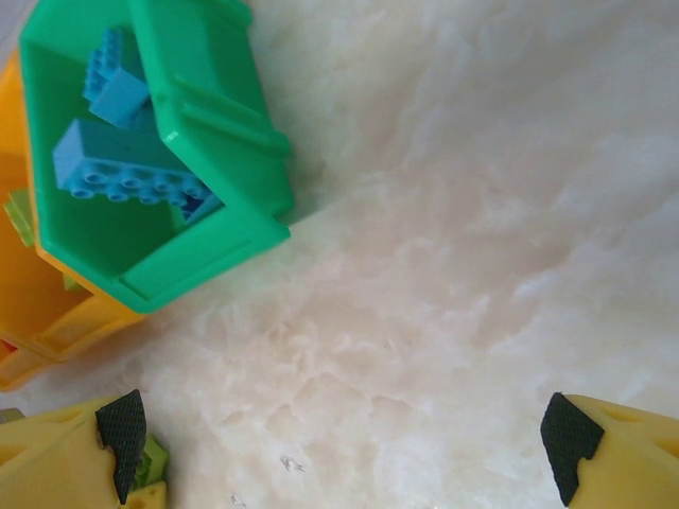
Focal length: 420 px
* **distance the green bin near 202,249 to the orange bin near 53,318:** 17.6 centimetres
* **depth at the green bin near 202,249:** 20.6 centimetres
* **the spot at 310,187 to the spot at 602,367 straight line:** 15.0 centimetres
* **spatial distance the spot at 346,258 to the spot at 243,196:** 5.8 centimetres
